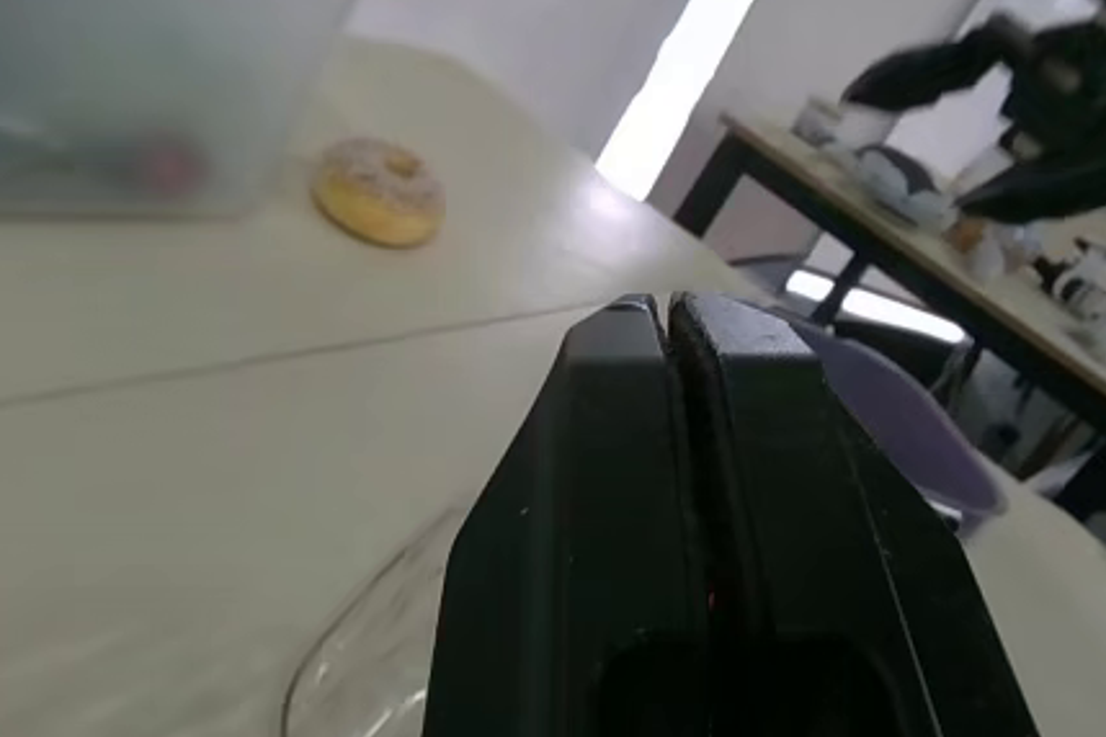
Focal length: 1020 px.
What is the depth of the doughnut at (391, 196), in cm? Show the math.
Physical size ≈ 7.4 cm
Edge pixels: (319, 168), (441, 216)
Size in pixels = √((441 - 319)² + (216 - 168)²) = 131 px
Distance from the camera = focal length × physical size / size in pixels = 1020 × 7.4 / 131 = 57.6 cm
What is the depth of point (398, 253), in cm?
56.7
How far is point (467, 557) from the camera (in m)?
0.067
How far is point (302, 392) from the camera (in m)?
0.415
